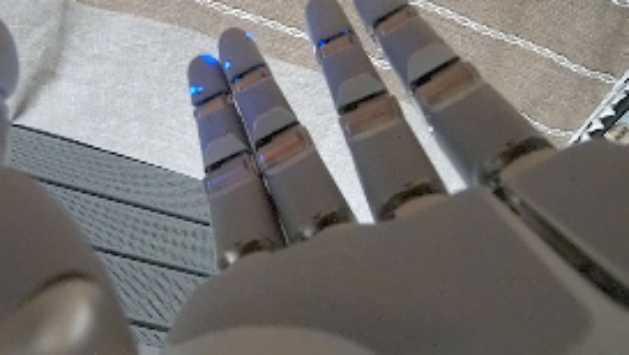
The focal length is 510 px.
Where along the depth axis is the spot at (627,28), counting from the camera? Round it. Its depth is about 32in.
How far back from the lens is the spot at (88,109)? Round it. Close to 34in.
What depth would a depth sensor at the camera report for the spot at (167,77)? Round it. Maybe 33in.
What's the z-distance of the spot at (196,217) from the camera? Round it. Its depth is about 74in.
